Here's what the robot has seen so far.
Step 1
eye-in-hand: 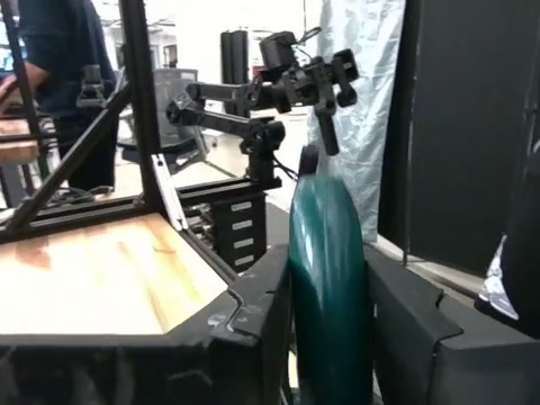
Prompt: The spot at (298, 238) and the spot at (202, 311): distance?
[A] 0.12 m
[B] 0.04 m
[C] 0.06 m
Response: [B] 0.04 m

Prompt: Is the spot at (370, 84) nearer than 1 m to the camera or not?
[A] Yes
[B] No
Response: [B] No

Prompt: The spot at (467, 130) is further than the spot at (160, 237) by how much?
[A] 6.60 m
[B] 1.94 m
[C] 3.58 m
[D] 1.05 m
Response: [D] 1.05 m

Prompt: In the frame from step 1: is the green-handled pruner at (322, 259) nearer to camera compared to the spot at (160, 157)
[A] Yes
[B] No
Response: [A] Yes

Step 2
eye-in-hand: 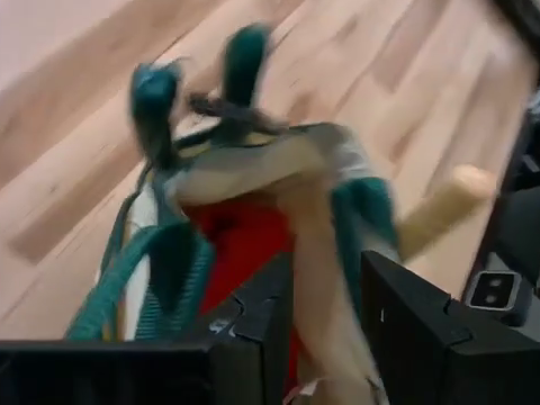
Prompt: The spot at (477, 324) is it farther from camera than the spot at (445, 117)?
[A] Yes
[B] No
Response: [B] No

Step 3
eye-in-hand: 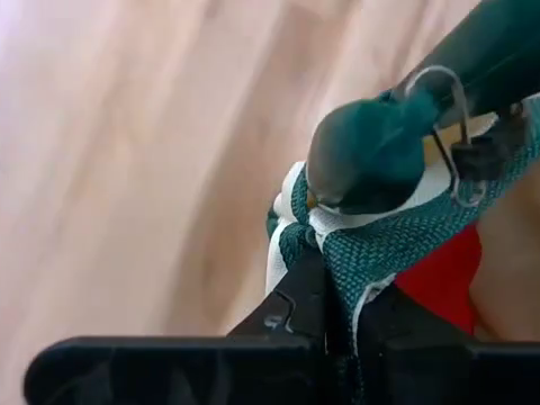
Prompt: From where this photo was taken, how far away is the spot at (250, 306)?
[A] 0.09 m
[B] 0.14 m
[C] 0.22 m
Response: [C] 0.22 m

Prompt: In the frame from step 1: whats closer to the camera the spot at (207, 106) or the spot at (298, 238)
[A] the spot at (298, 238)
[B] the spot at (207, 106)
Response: [A] the spot at (298, 238)

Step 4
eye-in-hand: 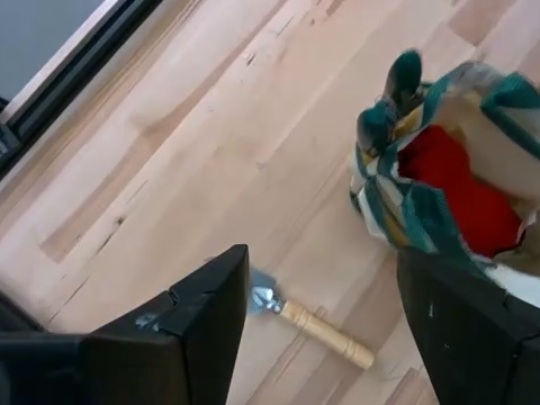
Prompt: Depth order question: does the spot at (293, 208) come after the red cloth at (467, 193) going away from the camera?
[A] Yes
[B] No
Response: [A] Yes

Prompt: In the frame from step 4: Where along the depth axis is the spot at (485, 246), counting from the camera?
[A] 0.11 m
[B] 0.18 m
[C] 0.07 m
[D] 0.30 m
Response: [D] 0.30 m

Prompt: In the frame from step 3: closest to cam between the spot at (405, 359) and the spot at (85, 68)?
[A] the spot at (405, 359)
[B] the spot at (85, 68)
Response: [A] the spot at (405, 359)

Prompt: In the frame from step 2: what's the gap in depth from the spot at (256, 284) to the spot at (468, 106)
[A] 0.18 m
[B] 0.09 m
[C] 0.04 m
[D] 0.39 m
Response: [D] 0.39 m

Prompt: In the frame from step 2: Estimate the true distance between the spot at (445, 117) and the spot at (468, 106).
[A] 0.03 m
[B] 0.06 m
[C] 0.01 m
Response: [B] 0.06 m

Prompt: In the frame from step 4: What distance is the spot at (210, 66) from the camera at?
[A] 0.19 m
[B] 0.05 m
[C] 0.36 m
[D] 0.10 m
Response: [C] 0.36 m

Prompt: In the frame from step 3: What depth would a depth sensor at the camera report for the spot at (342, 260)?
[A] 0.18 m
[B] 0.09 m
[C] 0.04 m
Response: [B] 0.09 m

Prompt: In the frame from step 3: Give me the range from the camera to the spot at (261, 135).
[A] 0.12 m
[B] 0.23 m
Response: [B] 0.23 m

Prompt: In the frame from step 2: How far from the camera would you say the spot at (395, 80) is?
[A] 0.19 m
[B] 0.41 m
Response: [B] 0.41 m

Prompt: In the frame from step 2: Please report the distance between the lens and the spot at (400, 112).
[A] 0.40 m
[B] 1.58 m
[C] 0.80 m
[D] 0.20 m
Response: [A] 0.40 m

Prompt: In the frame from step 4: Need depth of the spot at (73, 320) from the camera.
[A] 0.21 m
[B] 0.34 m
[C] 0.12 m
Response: [B] 0.34 m

